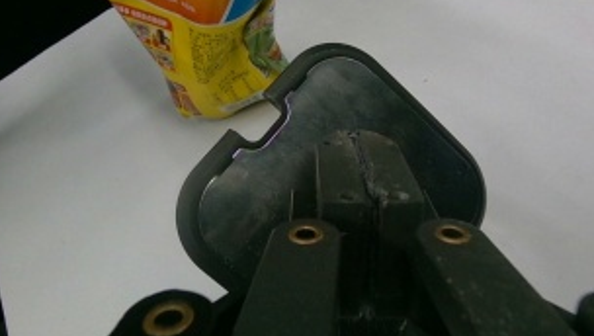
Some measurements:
I need to know if the black lid at (393, 110) is closer than 8 cm to the camera.
Answer: Nope.
What's the camera depth reading for the spot at (444, 294)? I need it in cm.
Answer: It's roughly 6.1 cm from the lens.
Check if the spot at (551, 217) is closer to camera than the spot at (200, 278).
Answer: Yep.
From this vantage point, how far off is the spot at (411, 61)? I need it in cm.
Answer: I'd estimate 29.3 cm.
